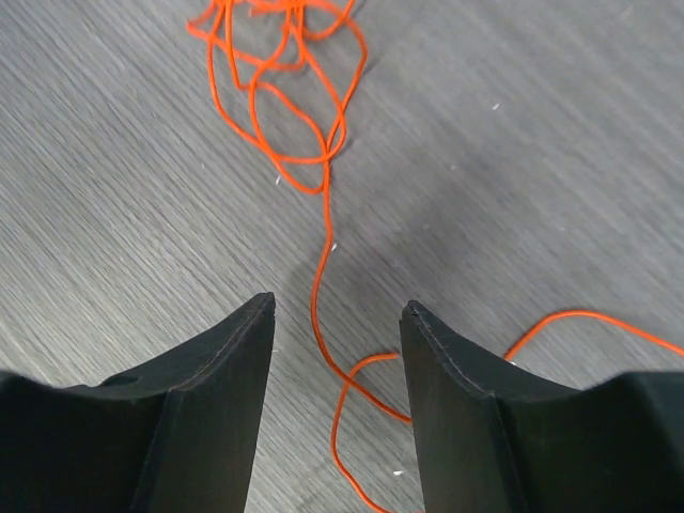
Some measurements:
[request] If I'm looking through this camera, how far away is point (525, 276) (cm)? Answer in JSON.
[reply] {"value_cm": 15.2}
[request] How much farther off is point (81, 279) than point (414, 128) (cm)? Answer in JSON.
[reply] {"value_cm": 3.0}
[request] I'm checking: the point at (556, 140) further than 30 centimetres from the camera? Answer in JSON.
[reply] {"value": false}
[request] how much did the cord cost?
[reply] i can't tell the price of the cord from a photo.
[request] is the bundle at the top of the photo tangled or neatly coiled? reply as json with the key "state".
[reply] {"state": "tangled"}
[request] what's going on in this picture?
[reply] two dark gripper fingers are over a grey, streaky surface with a thin orange cord lying loosely across it.
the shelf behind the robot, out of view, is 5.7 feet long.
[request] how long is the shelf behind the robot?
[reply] the shelf behind the robot is 5.7 feet long.
